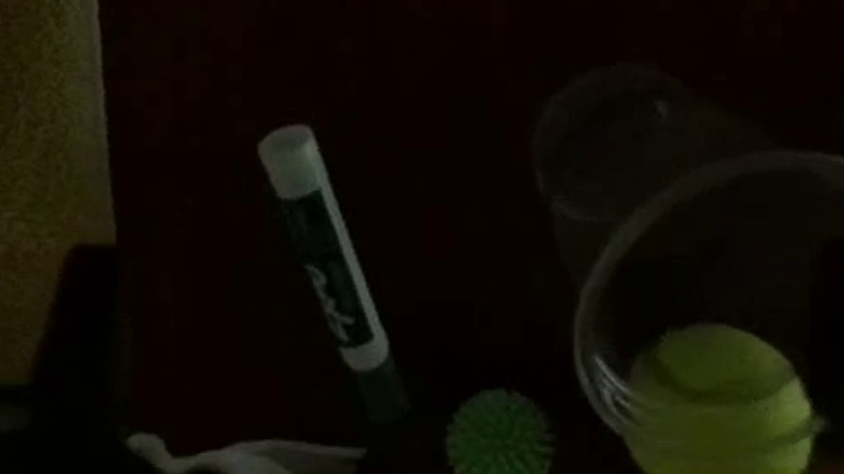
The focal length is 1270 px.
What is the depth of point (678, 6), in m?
0.408
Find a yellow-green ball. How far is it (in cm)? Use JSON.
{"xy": [723, 429], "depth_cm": 42.5}
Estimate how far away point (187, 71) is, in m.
0.399
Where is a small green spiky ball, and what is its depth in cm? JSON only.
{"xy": [502, 441], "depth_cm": 45.8}
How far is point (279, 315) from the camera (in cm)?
44.2
